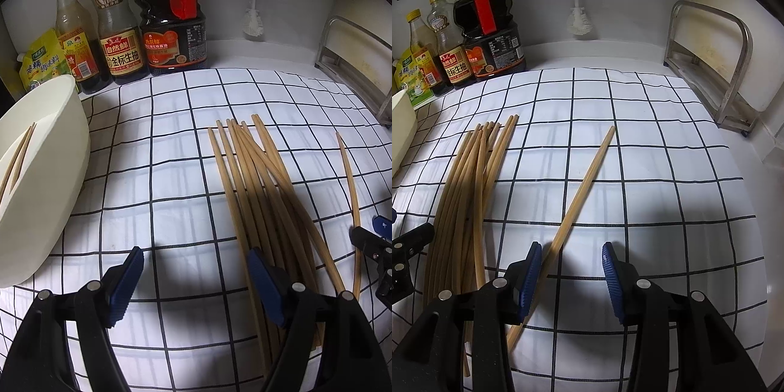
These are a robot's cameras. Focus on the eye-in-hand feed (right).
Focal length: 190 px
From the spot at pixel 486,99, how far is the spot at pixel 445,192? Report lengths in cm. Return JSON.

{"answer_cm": 16.0}

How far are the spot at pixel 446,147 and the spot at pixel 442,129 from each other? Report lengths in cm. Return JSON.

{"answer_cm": 6.0}

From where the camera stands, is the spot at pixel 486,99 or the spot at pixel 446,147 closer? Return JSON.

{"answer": "spot at pixel 446,147"}

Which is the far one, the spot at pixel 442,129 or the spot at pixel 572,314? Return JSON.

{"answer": "spot at pixel 442,129"}

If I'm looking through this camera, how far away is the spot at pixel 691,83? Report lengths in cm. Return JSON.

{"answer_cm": 22.2}

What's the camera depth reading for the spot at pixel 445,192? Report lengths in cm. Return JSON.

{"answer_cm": 14.3}

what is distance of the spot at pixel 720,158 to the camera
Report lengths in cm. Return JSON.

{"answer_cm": 15.3}

